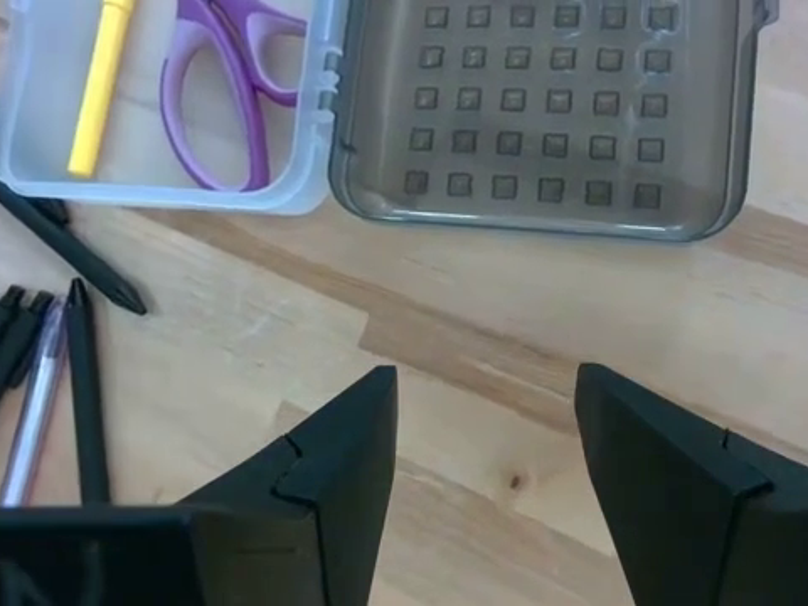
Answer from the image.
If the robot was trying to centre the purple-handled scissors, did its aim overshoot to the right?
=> yes
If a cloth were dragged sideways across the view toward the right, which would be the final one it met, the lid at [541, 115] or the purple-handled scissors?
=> the lid
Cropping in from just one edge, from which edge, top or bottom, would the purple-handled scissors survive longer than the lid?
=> bottom
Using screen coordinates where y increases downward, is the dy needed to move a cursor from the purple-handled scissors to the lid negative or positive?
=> positive
